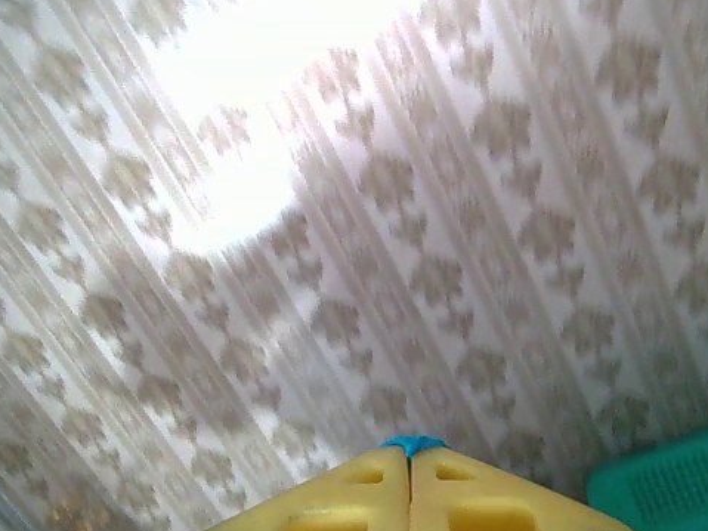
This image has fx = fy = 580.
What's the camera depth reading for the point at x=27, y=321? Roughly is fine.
81 cm.
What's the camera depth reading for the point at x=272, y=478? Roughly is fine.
85 cm.
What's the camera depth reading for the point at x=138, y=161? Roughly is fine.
70 cm.
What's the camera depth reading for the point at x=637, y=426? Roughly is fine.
72 cm.
